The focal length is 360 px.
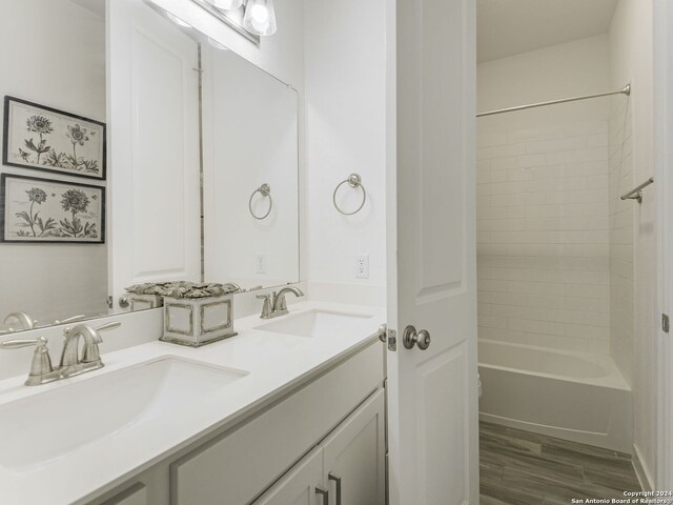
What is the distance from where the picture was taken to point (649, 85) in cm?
165

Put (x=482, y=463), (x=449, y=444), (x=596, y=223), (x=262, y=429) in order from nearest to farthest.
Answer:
(x=262, y=429) < (x=449, y=444) < (x=482, y=463) < (x=596, y=223)

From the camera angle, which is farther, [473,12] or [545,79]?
[545,79]

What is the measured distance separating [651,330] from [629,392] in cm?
60

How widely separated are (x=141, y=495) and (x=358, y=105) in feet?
5.86

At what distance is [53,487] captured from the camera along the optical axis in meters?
0.48

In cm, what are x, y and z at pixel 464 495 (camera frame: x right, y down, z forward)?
(47, 89, 130)

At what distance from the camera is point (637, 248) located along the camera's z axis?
189cm

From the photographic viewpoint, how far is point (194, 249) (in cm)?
140

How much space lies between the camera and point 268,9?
65.1 inches

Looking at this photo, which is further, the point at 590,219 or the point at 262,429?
the point at 590,219

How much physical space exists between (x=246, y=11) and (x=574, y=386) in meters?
2.67

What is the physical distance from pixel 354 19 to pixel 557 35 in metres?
1.70

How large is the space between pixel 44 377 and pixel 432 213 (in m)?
1.09

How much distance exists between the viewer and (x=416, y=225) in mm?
1003

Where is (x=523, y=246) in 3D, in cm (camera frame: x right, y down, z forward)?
(151, -5, 289)

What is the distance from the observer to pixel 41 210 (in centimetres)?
93

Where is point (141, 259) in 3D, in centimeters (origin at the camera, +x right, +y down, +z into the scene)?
(-66, 2, 121)

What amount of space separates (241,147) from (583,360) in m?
2.72

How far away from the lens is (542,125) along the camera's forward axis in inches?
110

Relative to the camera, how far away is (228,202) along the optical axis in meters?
1.59

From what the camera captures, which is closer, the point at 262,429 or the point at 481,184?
the point at 262,429

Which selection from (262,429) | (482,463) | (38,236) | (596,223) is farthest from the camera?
(596,223)
